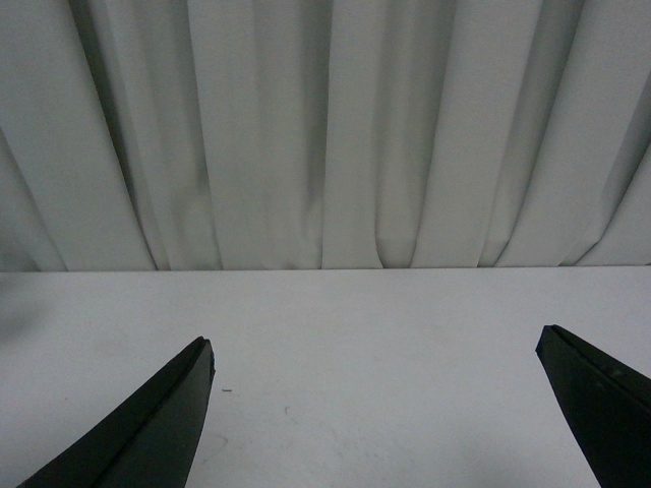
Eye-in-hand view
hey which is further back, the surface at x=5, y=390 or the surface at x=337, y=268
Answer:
I think the surface at x=337, y=268.
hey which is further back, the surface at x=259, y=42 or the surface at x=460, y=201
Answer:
I think the surface at x=460, y=201.
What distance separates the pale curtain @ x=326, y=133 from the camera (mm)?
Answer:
It's 493 mm away.
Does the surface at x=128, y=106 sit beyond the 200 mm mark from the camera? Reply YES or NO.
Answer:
YES.
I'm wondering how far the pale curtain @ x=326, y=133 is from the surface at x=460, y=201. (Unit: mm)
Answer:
~192 mm
